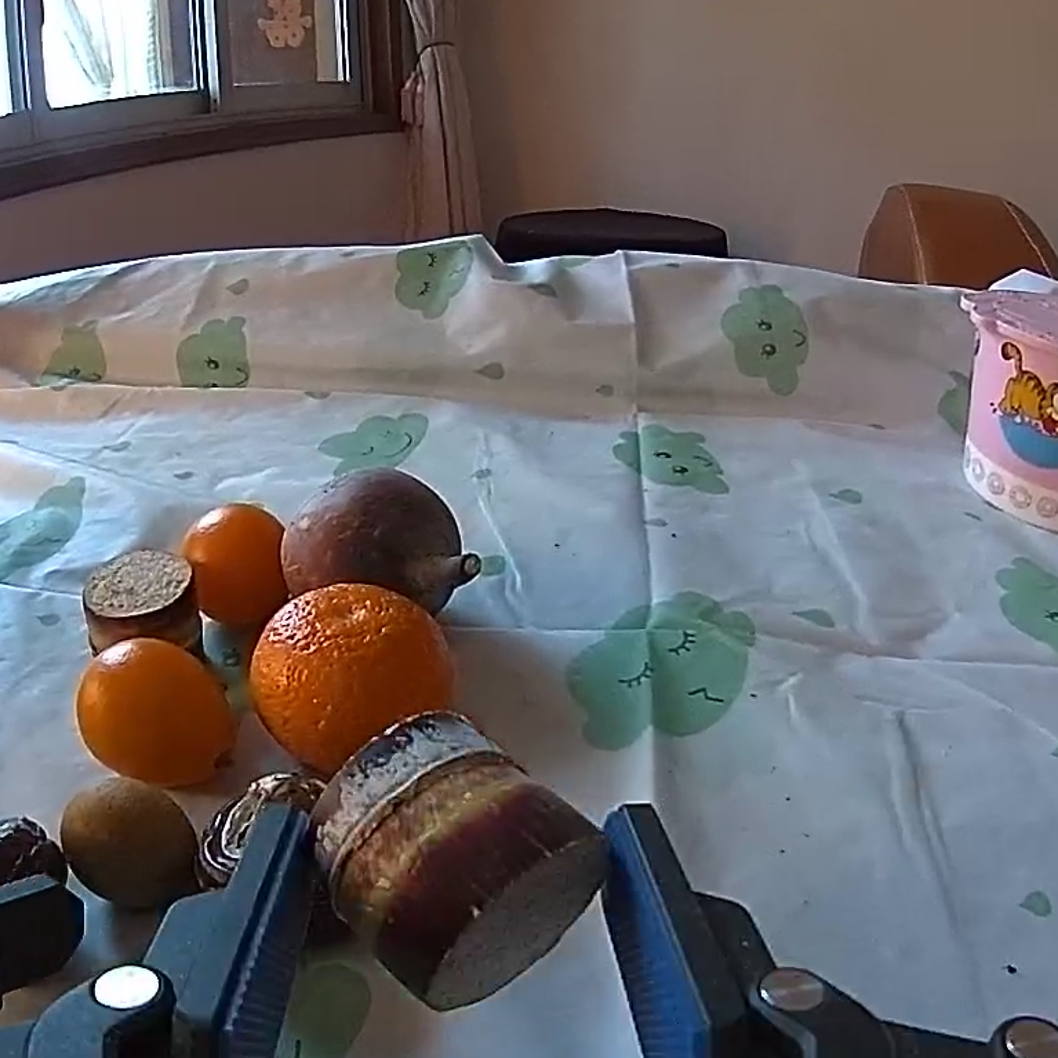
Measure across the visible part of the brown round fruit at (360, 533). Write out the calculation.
Physical span ≈ 4.7 cm
Opposite edges: (289, 524), (461, 548)
Apparent span = √((461 - 289)² + (548 - 524)²) = 174 px
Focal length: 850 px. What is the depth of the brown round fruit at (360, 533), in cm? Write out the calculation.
Depth = focal length · physical span / apparent span = 850 · 4.7 / 174 = 23.0 cm
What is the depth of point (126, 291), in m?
0.45
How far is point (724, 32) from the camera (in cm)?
189.5
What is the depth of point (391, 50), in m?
2.03
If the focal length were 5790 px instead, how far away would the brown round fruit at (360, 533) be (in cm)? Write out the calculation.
Depth = focal length · physical span / apparent span = 5790 · 4.7 / 174 = 156.4 cm
